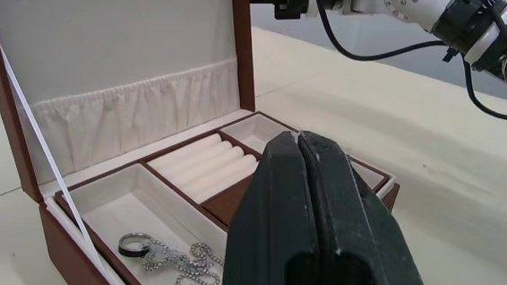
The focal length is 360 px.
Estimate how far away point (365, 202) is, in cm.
6.7
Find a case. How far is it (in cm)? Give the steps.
Pixel: (125, 41)
Edges: (5, 128), (291, 128)
Size in the image = 291 - 5 = 286 px
Real size ≈ 24.5 cm
Depth = focal length * real size / size in the image = 360 * 24.5 / 286 = 30.8 cm
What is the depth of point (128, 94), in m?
0.304
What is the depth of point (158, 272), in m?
0.219
